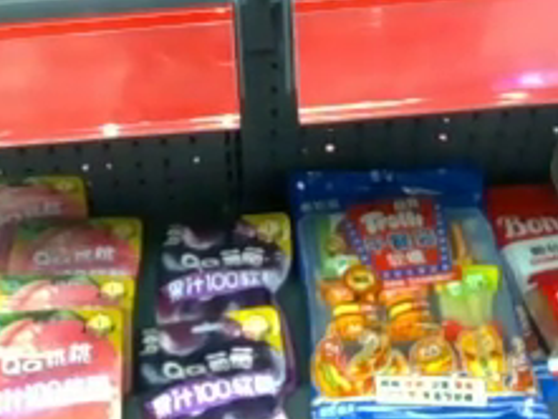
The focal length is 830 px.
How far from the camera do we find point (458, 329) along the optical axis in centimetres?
62.6

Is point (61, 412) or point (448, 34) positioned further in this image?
point (61, 412)

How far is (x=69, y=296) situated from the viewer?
642 mm

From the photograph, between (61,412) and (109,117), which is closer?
(109,117)

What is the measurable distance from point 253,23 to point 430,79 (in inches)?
2.34

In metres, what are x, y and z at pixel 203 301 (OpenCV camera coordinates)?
(-0.061, 0.073, 0.658)

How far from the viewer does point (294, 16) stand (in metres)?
0.258

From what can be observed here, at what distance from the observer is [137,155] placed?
2.262 ft

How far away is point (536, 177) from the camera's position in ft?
2.505

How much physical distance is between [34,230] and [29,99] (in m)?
0.471

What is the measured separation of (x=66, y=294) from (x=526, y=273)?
1.179ft

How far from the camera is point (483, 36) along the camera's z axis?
0.857ft

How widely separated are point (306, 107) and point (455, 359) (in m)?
0.387

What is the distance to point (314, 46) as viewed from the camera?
0.261 m

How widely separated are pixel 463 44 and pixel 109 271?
1.520 feet

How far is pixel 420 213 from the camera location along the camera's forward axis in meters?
0.693

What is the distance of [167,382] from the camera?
612 mm

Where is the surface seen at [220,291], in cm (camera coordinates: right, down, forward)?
(-4.8, 6.6, 66.2)

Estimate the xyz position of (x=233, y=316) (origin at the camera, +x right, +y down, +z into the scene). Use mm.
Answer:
(-37, 84, 648)

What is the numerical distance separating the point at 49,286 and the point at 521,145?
42.1 cm

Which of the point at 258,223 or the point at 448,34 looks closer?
the point at 448,34
